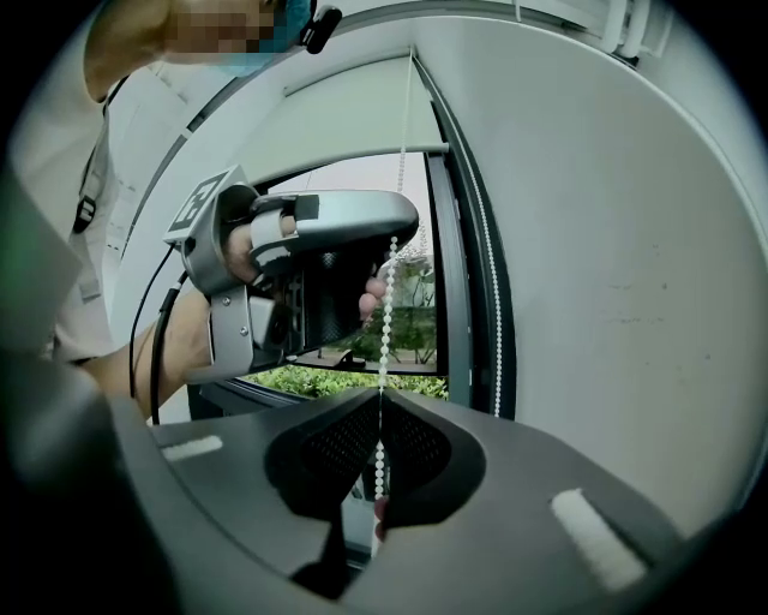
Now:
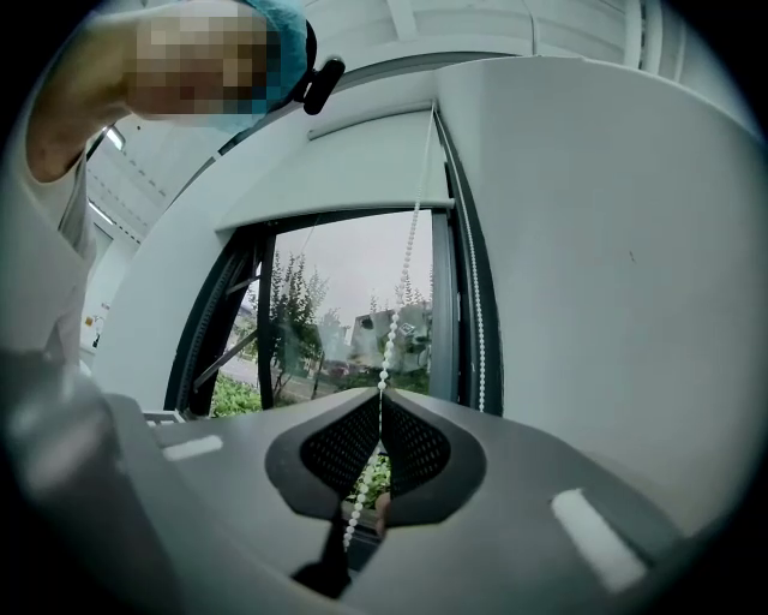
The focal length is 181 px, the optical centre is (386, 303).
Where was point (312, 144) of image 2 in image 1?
[289, 100]
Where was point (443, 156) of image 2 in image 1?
[429, 99]
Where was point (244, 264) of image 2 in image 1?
hidden
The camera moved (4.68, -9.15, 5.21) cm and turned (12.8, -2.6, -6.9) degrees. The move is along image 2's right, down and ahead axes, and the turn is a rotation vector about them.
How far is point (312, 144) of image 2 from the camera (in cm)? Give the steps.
In image 1: (289, 100)
Lens distortion: too large to triangulate
Estimated depth ≈ 68.3 cm
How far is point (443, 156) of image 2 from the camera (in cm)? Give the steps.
In image 1: (429, 99)
Lens distortion: too large to triangulate
Estimated depth ≈ 41.8 cm
